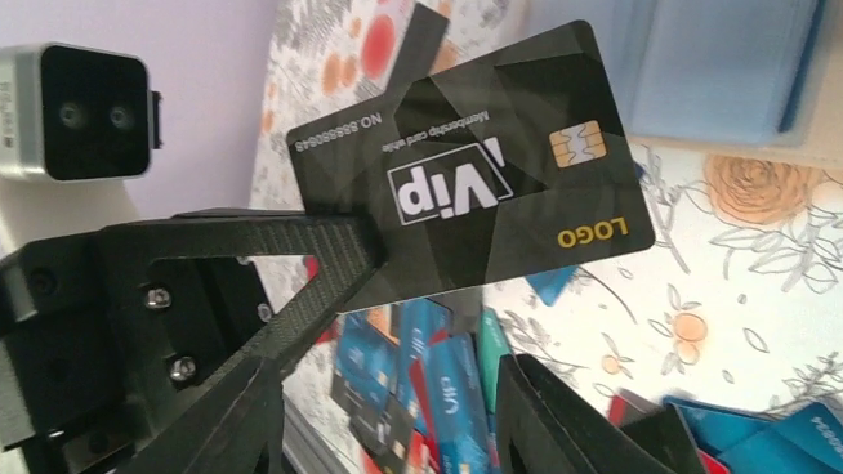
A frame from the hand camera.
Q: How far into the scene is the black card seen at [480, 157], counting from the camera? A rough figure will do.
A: Seen from the camera, the black card seen at [480, 157] lies at a depth of 0.14 meters.
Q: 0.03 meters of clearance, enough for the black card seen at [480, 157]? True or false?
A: false
